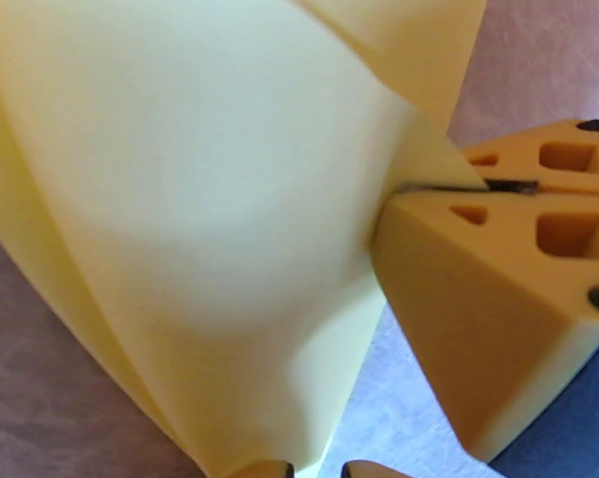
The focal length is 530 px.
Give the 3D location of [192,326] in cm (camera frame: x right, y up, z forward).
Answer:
(-1.5, -1.2, 7.2)

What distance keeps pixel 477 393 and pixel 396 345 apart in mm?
43

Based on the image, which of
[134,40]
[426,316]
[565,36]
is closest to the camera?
[134,40]

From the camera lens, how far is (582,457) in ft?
0.203

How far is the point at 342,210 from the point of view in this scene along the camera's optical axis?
0.080 metres

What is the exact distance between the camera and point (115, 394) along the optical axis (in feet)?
0.225

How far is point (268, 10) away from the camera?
0.203 ft

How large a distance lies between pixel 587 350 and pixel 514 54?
75 mm

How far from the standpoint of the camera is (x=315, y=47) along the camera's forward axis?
0.068 m

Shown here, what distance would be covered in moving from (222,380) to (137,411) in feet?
0.048

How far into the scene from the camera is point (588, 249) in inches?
2.49

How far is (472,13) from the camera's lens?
90 millimetres

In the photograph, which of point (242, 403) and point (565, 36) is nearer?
point (242, 403)

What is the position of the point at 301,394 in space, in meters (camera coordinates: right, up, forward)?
(0.000, -0.028, 0.092)

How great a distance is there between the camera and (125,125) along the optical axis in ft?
0.186

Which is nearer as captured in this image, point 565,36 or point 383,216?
point 383,216

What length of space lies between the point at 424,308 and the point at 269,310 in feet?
0.076

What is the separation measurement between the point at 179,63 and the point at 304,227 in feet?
0.101

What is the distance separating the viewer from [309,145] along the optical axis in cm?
7.3

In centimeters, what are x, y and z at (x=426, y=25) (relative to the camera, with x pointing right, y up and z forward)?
(2.2, 3.6, 8.3)

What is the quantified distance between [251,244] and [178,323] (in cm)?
1.5

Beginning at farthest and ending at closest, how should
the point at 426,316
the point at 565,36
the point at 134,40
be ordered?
the point at 565,36, the point at 426,316, the point at 134,40

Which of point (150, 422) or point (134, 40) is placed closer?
point (134, 40)
